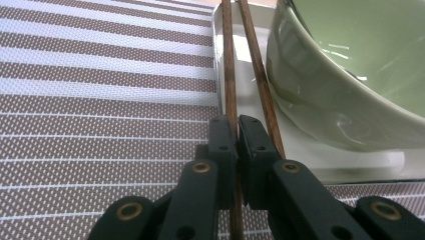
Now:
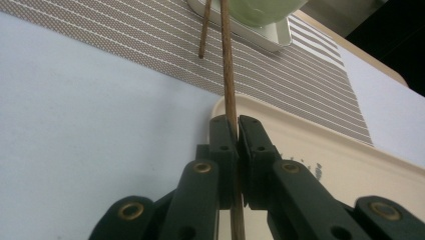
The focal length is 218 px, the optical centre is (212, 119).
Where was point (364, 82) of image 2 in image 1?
out of view
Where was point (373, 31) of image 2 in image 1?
out of view
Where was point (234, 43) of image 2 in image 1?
hidden
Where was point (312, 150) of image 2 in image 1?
out of view
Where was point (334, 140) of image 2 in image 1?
out of view
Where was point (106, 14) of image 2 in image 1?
out of view
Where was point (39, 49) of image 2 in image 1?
out of view
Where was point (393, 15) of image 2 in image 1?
out of view
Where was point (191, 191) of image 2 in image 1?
on the gripper
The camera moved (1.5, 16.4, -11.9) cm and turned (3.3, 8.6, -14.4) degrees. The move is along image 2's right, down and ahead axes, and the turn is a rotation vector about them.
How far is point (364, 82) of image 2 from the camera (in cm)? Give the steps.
In image 1: out of view, so can't triangulate
Estimated depth ≈ 38.8 cm
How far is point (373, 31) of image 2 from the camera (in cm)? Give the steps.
In image 1: out of view, so can't triangulate
Estimated depth ≈ 119.8 cm
